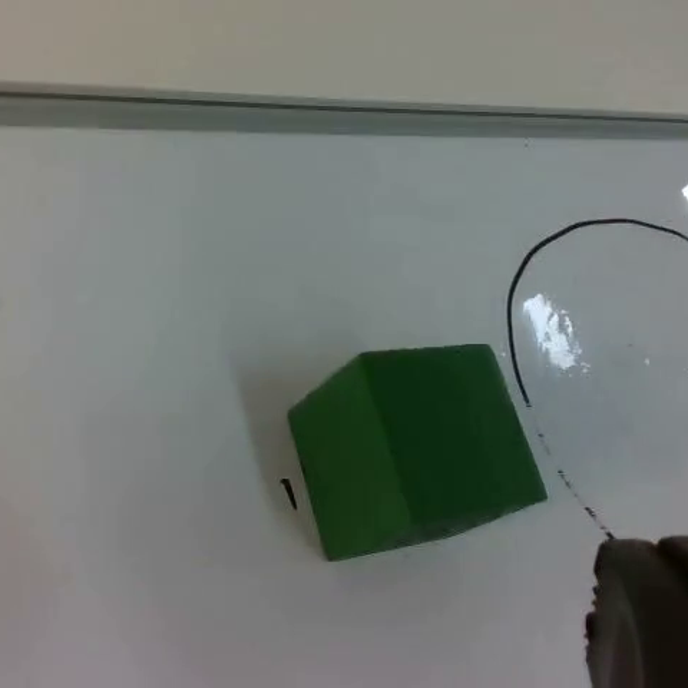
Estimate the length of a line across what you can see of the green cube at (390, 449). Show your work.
Actual size ≈ 6.7 cm
Edge pixels: (303, 473), (516, 415)
Apparent size = √((516 - 303)² + (473 - 415)²) = 221 px
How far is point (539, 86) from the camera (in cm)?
43.4
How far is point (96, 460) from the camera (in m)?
0.253
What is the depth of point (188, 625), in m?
0.244
